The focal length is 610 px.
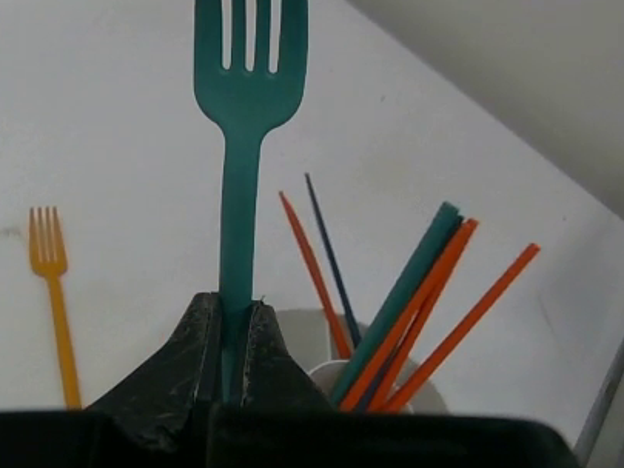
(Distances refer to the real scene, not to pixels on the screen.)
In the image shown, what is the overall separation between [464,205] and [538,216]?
0.310 feet

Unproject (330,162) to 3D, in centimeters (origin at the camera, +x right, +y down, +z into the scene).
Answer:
(1.6, -6.6, 56.5)

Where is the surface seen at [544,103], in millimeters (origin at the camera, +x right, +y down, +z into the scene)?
(277, -155, 751)

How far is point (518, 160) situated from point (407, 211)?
20.6 centimetres

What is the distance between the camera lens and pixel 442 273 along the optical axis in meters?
0.259

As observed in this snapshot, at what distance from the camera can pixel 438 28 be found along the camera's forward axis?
78.7 centimetres

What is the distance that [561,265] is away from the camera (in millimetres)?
605

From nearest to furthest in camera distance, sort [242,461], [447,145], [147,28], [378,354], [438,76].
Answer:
[242,461]
[378,354]
[147,28]
[447,145]
[438,76]

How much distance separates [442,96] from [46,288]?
0.514m

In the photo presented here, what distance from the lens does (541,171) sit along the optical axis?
0.703 meters

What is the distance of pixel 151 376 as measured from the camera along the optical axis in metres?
0.094

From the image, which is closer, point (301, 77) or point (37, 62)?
point (301, 77)

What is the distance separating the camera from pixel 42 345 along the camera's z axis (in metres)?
0.346

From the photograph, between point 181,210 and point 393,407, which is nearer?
point 393,407

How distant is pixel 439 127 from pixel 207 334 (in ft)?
1.974

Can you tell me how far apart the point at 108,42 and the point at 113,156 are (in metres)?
0.148

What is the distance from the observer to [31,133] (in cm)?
44.4

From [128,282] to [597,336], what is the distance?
41.4 cm

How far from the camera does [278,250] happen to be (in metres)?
0.470

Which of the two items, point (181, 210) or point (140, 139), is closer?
point (181, 210)

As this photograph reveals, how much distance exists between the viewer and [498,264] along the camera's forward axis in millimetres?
568

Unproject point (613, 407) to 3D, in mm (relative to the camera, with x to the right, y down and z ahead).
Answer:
(252, 146, 523)

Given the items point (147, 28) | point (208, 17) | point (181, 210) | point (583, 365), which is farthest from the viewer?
point (147, 28)
